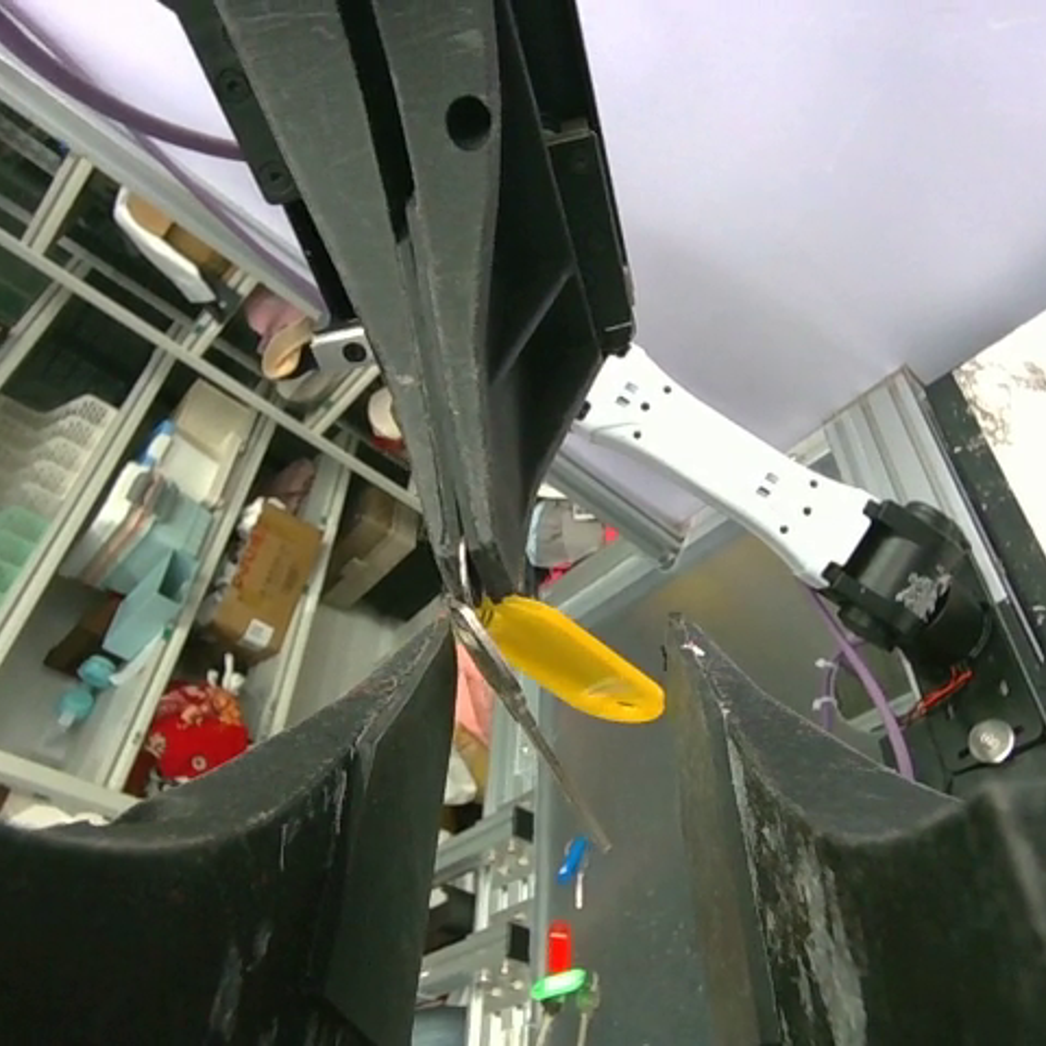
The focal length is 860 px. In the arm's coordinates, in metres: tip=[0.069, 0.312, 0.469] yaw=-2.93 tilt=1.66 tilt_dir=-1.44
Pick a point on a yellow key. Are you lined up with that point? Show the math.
Yellow key: pixel (541, 641)
Where the gripper would land, going straight down: (559, 640)
Offset right in the image ~ -0.002 m
Offset up in the image ~ -0.001 m
Image right, in the arm's axes = (cos(yaw), sin(yaw)) = (cos(-2.93), sin(-2.93)) = (-0.978, -0.210)
Image up, in the arm's axes = (-sin(yaw), cos(yaw)) = (0.210, -0.978)
Move = offset right * image right + offset up * image up = -0.002 * (-0.978, -0.210) + (-0.001) * (0.210, -0.978) = (0.002, 0.001) m
New position = tip + move = (0.069, 0.312) + (0.002, 0.001) = (0.071, 0.313) m
Distance to move = sqrt(0.002**2 + 0.001**2) = 0.002 m
Lined up (within 0.02 m)? 0.002 < 0.02, so yes
